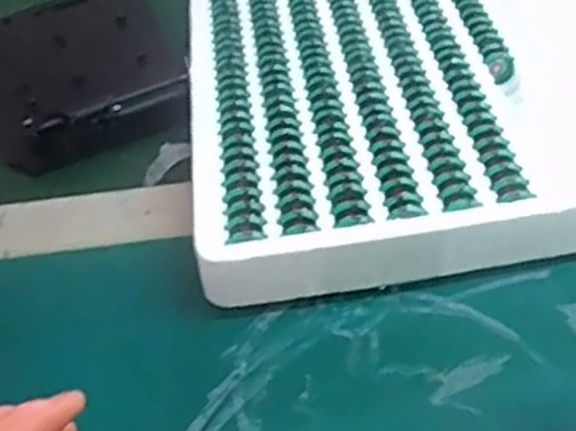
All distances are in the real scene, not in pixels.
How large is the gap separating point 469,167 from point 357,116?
2.76 inches

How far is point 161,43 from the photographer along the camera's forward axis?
53.0 centimetres

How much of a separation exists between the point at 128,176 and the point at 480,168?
193 millimetres

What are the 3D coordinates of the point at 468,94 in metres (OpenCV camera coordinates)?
(0.097, -0.066, 0.428)

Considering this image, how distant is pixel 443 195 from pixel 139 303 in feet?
0.497

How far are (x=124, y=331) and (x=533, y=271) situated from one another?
190 mm

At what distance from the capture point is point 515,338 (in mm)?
352

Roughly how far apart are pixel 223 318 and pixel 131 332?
0.043m

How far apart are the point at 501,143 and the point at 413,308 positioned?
0.096 metres

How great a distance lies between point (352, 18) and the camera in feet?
1.636

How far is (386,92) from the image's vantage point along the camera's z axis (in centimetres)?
43.8

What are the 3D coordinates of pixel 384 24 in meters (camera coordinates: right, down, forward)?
(0.059, -0.118, 0.489)

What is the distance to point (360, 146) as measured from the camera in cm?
40.7

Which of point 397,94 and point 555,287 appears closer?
point 555,287

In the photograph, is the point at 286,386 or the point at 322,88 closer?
the point at 286,386

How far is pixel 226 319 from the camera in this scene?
1.227 feet

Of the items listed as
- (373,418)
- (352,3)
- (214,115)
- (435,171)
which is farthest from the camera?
(352,3)

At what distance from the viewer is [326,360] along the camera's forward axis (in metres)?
0.356

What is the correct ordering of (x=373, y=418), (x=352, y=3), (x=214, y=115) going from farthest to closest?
(x=352, y=3)
(x=214, y=115)
(x=373, y=418)

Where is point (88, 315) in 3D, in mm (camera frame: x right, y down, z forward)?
(-93, 47, 392)

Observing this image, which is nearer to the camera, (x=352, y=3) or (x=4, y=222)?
(x=4, y=222)

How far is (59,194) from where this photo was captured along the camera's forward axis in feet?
1.488

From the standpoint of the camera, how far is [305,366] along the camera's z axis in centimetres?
35.6
